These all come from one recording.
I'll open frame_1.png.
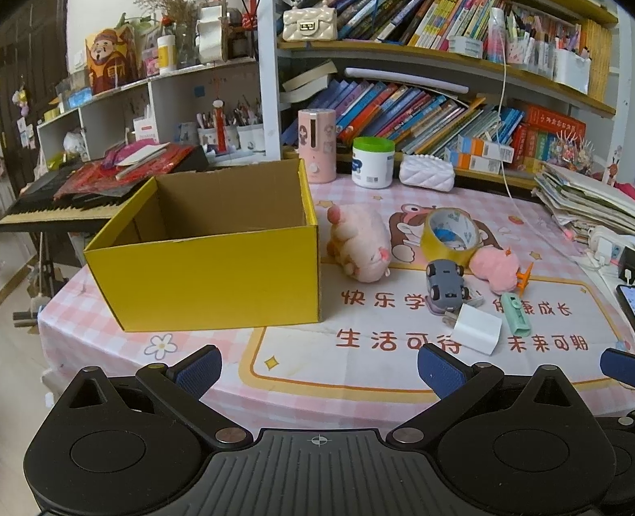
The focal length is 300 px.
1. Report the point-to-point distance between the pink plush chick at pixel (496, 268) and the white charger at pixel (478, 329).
4.6 inches.
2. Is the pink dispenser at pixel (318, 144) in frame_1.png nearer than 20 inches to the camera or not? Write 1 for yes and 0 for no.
0
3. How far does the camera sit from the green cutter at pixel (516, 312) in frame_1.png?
11.9 inches.
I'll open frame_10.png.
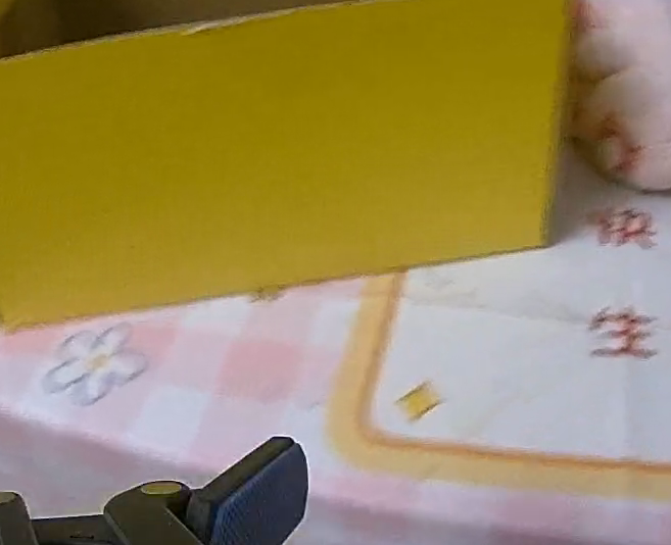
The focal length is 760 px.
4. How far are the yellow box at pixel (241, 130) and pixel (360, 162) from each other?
1.8 inches.
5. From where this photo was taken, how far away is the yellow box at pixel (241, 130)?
10.1 inches.
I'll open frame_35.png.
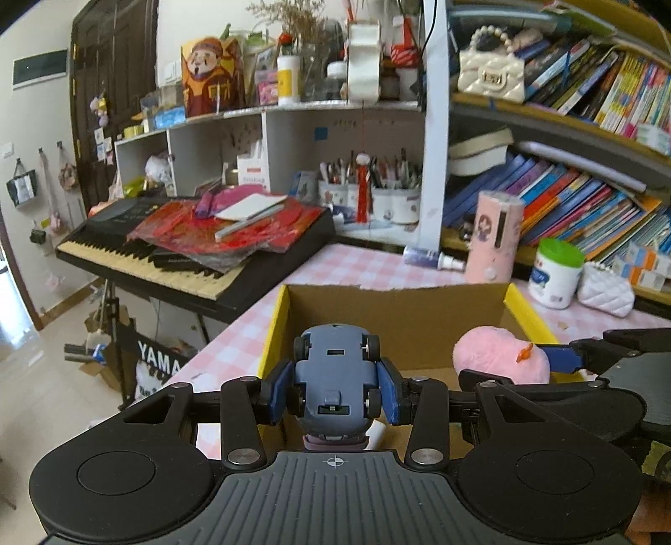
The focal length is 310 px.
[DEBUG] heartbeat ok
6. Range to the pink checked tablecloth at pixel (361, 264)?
23.3 inches.
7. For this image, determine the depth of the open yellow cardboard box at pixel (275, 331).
9.4 inches.
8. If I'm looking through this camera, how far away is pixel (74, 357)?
38.9 inches.
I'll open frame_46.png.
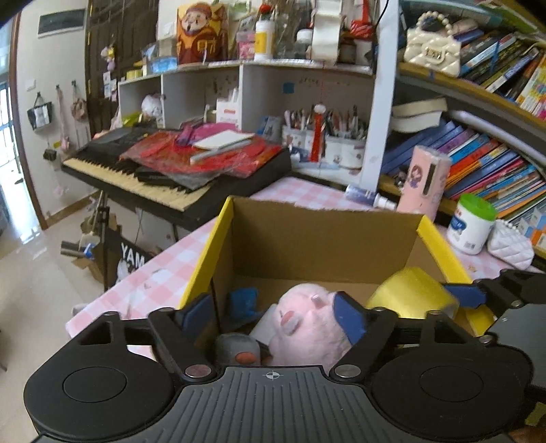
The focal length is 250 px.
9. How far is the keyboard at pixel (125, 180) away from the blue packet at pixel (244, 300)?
20.2 inches.
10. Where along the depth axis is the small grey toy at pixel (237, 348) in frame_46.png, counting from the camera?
7.4 inches.
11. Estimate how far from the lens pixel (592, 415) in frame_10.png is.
9.7 inches.
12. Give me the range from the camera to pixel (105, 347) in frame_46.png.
2.4 inches.
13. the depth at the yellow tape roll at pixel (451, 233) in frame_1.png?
17.4 inches.
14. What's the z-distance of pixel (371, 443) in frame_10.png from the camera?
9.8 inches.
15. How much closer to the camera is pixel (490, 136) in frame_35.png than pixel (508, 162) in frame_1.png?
5.2 inches.
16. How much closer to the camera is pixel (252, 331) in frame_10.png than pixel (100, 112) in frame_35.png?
34.3 inches.
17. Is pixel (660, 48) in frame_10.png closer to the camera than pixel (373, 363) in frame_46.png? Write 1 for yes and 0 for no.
0
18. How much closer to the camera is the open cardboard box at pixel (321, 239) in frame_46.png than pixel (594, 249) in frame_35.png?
8.2 inches.
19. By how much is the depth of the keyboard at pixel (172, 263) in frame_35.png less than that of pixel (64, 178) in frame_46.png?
42.5 inches.
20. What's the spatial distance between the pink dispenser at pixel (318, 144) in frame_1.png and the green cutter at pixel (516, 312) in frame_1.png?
19.4 inches.
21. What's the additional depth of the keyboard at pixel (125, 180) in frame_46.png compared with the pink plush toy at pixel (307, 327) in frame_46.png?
15.8 inches.
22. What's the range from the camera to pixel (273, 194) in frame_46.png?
22.1 inches.
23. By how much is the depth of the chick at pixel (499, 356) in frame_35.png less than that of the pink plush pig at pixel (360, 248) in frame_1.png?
7.0 inches.
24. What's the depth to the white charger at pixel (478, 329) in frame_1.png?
10.7 inches.
